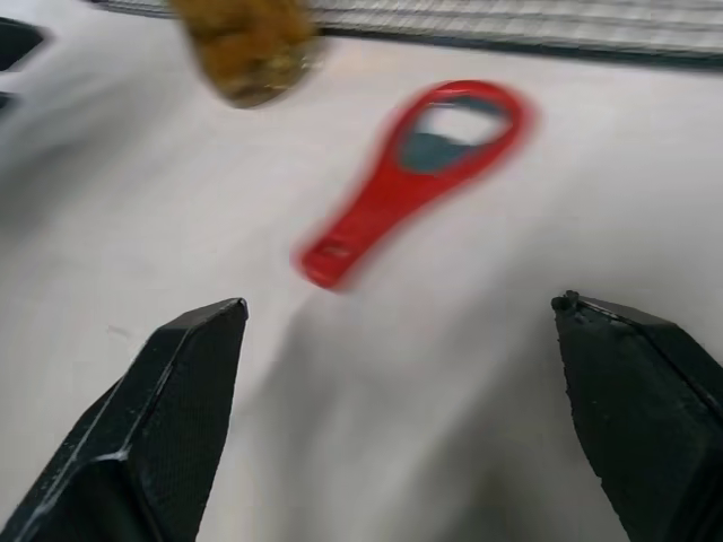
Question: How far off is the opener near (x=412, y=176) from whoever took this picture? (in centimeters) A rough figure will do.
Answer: 14

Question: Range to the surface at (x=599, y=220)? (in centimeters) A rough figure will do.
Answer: 11

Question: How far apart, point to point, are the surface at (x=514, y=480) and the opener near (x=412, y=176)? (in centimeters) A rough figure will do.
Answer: 9

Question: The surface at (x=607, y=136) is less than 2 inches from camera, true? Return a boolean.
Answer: false

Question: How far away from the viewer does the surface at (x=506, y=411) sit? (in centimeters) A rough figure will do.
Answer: 9

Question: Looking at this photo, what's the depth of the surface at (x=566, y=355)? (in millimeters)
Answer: 92

